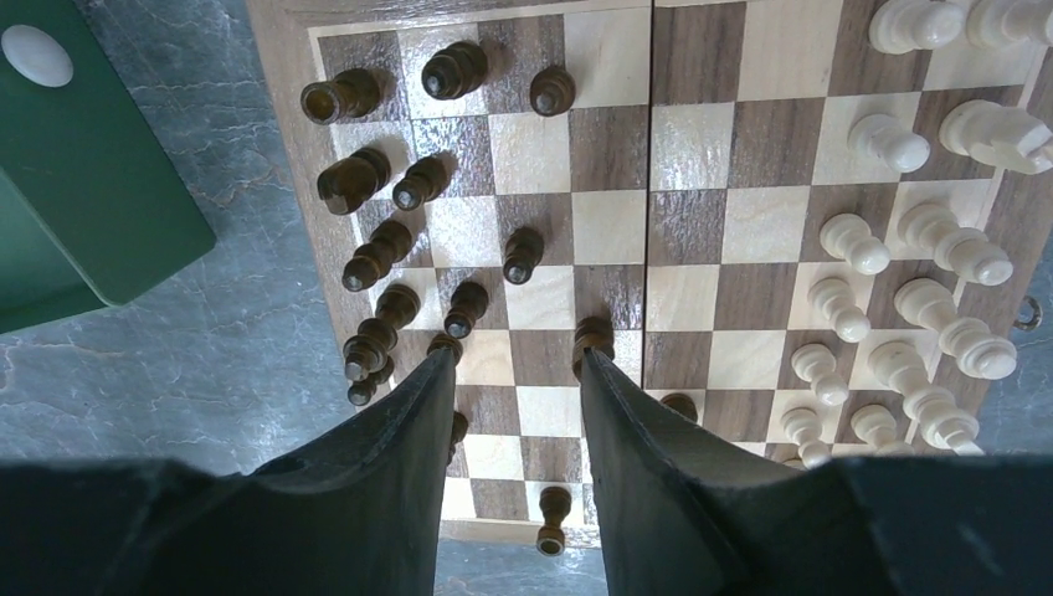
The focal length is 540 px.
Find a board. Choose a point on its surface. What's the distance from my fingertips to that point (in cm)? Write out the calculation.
Where the fingertips would meet: at (516, 362), depth ≈ 14.9 cm
Board: at (678, 185), depth ≈ 19.9 cm
Ahead = object depth − fingertip depth = 19.9 − 14.9 = 5.0 cm
Right of the fingertips ≈ 6.0 cm
Down from the fingertips ≈ -6.0 cm
Distance = √(ahead² + right² + down²) = √(5.0² + 6.0² + (-6.0)²) = 9.8 cm
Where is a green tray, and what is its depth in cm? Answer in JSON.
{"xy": [103, 229], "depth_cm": 21.1}
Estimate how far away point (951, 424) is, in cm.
17.9
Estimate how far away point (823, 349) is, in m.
0.22
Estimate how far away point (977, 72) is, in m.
0.17
